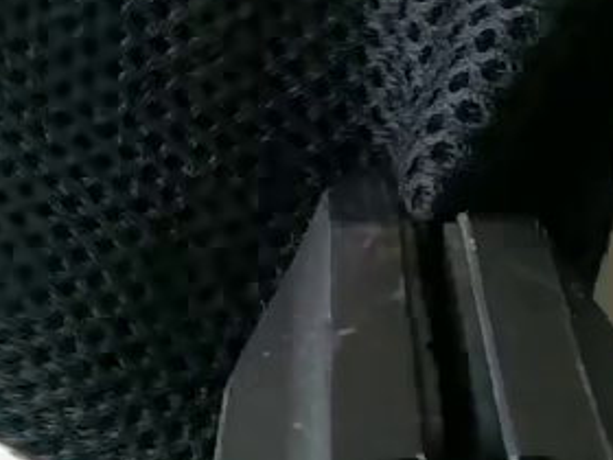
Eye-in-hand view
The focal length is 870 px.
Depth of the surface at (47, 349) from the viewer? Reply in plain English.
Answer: The surface at (47, 349) has a depth from the camera of 11.7 centimeters.
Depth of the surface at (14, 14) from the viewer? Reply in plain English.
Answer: The surface at (14, 14) has a depth from the camera of 11.4 centimeters.
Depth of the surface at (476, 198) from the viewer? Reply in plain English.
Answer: The surface at (476, 198) has a depth from the camera of 8.2 centimeters.
